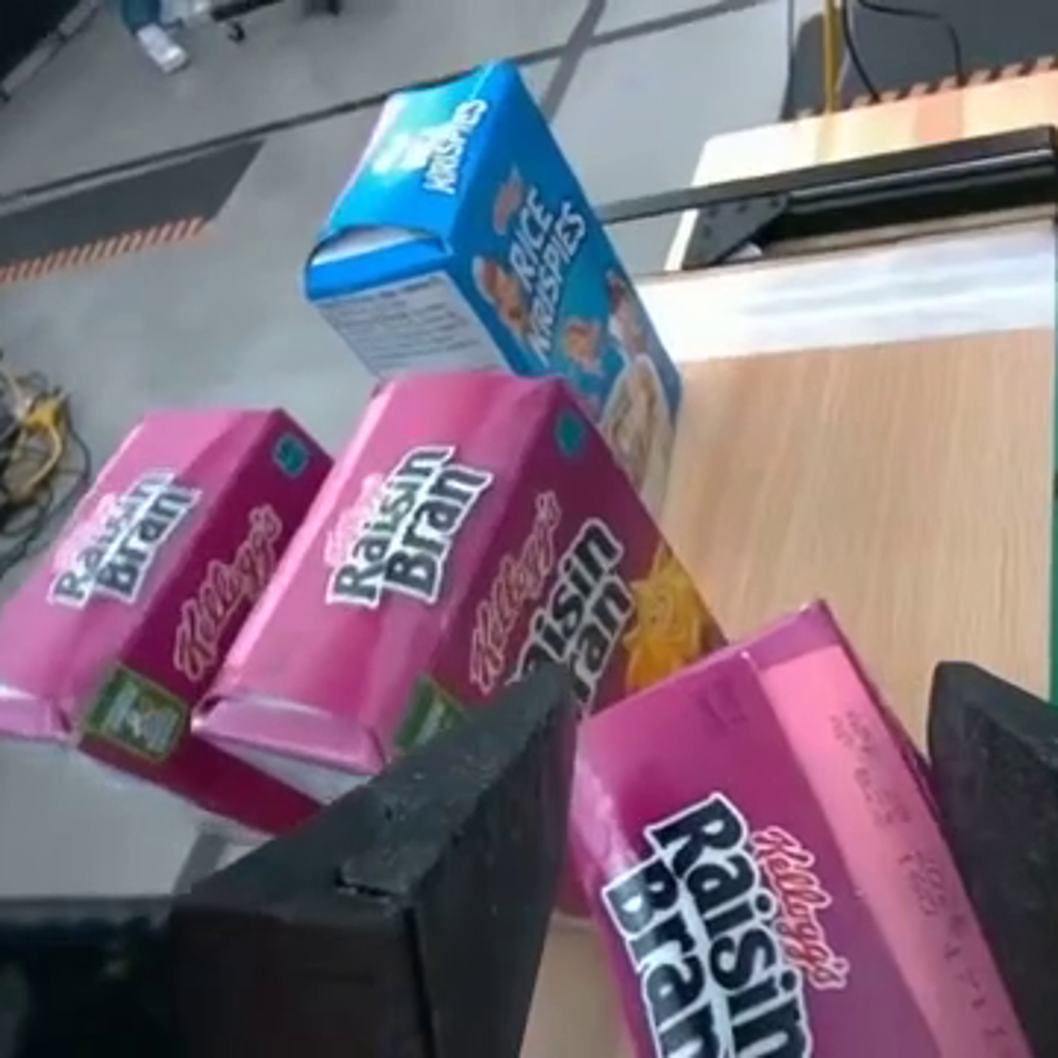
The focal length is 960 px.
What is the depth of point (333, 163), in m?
2.692
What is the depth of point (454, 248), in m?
0.192
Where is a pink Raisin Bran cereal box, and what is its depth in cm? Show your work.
Pixel: (89, 665)
Edges: (123, 775), (244, 412)
Size in the image = sqrt((244 - 123)^2 + (775 - 412)^2) = 383 px
Physical size: about 6.2 cm
Distance from the camera = focal length * physical size / size in the image = 960 * 6.2 / 383 = 15.5 cm
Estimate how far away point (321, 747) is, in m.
0.120
